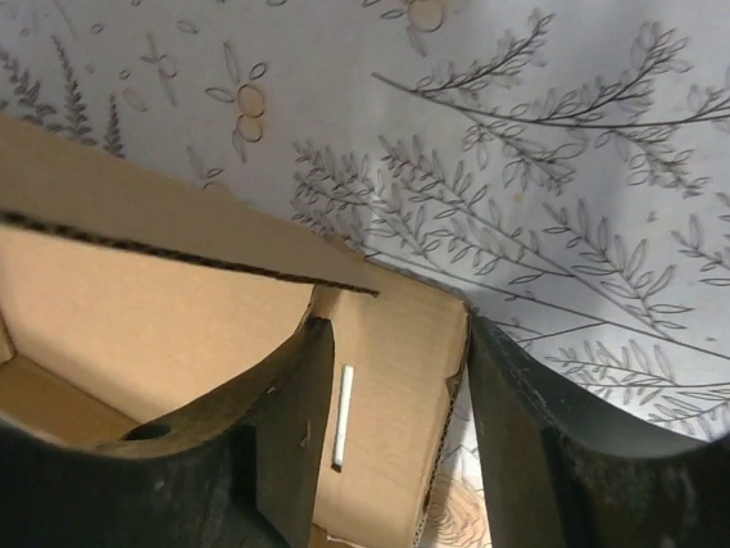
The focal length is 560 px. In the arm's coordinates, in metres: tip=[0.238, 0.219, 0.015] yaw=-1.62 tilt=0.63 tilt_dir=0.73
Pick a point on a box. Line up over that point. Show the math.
Box: pixel (123, 288)
Where the gripper would land: (415, 311)
Offset right in the image ~ -0.125 m
Offset up in the image ~ -0.021 m, after correcting for the viewing angle (in raw pixels, the point is above the landing spot)
Image right, in the arm's axes = (cos(yaw), sin(yaw)) = (cos(-1.62), sin(-1.62)) = (-0.049, -0.999)
Image up, in the arm's axes = (-sin(yaw), cos(yaw)) = (0.999, -0.049)
Move = offset right * image right + offset up * image up = -0.125 * (-0.049, -0.999) + (-0.021) * (0.999, -0.049) = (-0.015, 0.126) m
Goal = tip + move = (0.238, 0.219) + (-0.015, 0.126) = (0.223, 0.345) m
Length of the move = sqrt((-0.015)**2 + 0.126**2) = 0.127 m
Lined up to begin with (within 0.02 m)? 0.127 >= 0.02, so no
